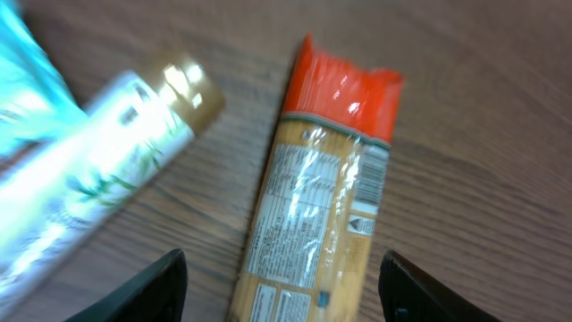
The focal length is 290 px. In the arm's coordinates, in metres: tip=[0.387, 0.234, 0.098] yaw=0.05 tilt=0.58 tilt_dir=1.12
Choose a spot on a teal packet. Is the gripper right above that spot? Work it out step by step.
Teal packet: at (40, 112)
Going straight down, the gripper lands at: (236, 222)
Gap right in the image ≈ -0.102 m
Gap up in the image ≈ 0.061 m
Image right, in the arm's axes = (cos(yaw), sin(yaw)) = (cos(0.05), sin(0.05)) = (0.999, 0.050)
Image up, in the arm's axes = (-sin(yaw), cos(yaw)) = (-0.050, 0.999)
Move = gap right × image right + gap up × image up = -0.102 × (0.999, 0.050) + 0.061 × (-0.050, 0.999) = (-0.105, 0.056) m
Goal = tip + move = (0.387, 0.234) + (-0.105, 0.056) = (0.282, 0.290) m
Distance to move = √((-0.105)² + 0.056²) = 0.119 m
Lined up (within 0.02 m)? 0.119 ≥ 0.02, so no
